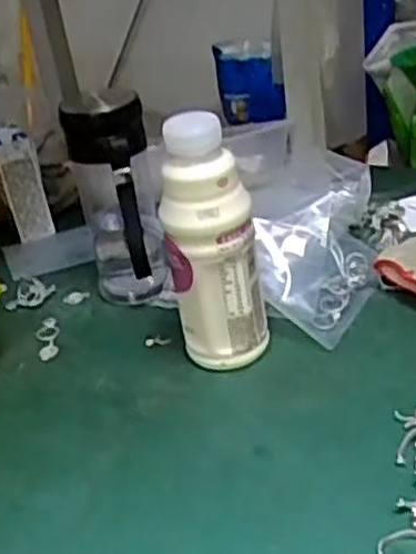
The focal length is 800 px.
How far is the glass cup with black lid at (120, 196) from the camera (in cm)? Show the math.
Opposite edges: (96, 91), (132, 305)
True span: about 19.2 cm
Span in the image = sqrt((132 - 96)^2 + (305 - 91)^2) = 217 px
Distance from the camera = focal length * true span / span in the image = 800 * 19.2 / 217 = 70.8 cm
